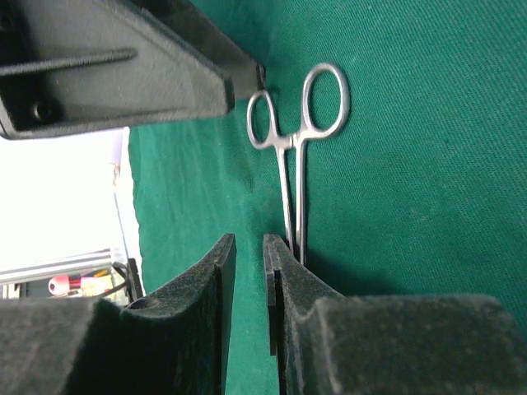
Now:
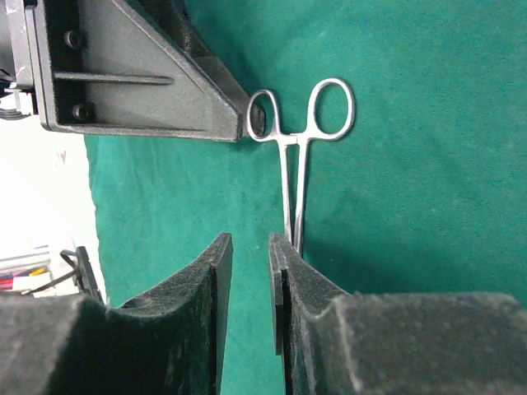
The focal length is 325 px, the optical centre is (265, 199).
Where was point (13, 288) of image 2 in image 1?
[80, 288]
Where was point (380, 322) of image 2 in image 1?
on the gripper
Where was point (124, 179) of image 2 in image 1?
[159, 204]
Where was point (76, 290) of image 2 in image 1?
[126, 300]
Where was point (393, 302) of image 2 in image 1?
on the gripper
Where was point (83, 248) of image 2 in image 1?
[133, 260]
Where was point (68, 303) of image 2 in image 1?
on the gripper
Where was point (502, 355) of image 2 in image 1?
on the gripper
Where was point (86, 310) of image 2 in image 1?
on the gripper
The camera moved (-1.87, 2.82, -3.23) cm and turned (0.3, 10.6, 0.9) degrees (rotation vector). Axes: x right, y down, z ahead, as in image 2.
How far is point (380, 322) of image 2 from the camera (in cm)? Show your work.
In image 1: it moves with the camera, so can't triangulate
Depth by eye ≈ 3.3 cm
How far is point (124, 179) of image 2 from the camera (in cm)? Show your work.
In image 1: (159, 204)
Lens distortion: small
Without the rotation = (159, 204) rotated by (-0.3, -10.6, -0.9) degrees = (87, 208)
Parallax in x = 87 - 124 = -37 px
Pixels from centre = 87 - 265 = -178 px
Depth = (focal length × move right - pixels from centre × move ahead) / parallax = (325 × (-1.87) - (-178) × (-3.23)) / (-37) = (-607.75 - 574.94) / (-37) = -1182.69 / (-37) = 32.0 cm
